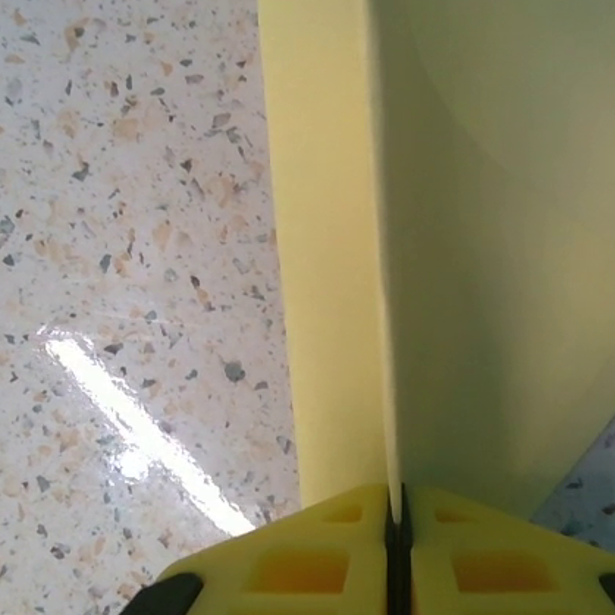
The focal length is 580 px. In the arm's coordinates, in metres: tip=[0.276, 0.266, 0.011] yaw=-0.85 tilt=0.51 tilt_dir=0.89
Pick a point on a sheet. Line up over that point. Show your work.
Sheet: pixel (548, 209)
Spot straight below the gripper: (399, 508)
Offset right in the image ≈ 0.024 m
Offset up in the image ≈ 0.049 m
Image right, in the arm's axes = (cos(yaw), sin(yaw)) = (cos(-0.85), sin(-0.85)) = (0.660, -0.751)
Image up, in the arm's axes = (-sin(yaw), cos(yaw)) = (0.751, 0.660)
Move = offset right × image right + offset up × image up = 0.024 × (0.660, -0.751) + 0.049 × (0.751, 0.660) = (0.053, 0.014) m
New position = tip + move = (0.276, 0.266) + (0.053, 0.014) = (0.329, 0.280) m
Length of the move = √(0.053² + 0.014²) = 0.055 m
Lined up to begin with (within 0.02 m)? 0.055 ≥ 0.02, so no
